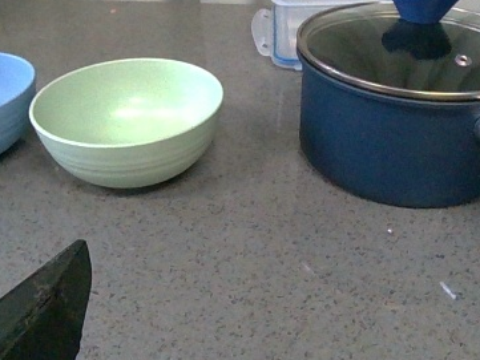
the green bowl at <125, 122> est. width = 122 mm
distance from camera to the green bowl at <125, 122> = 424 mm
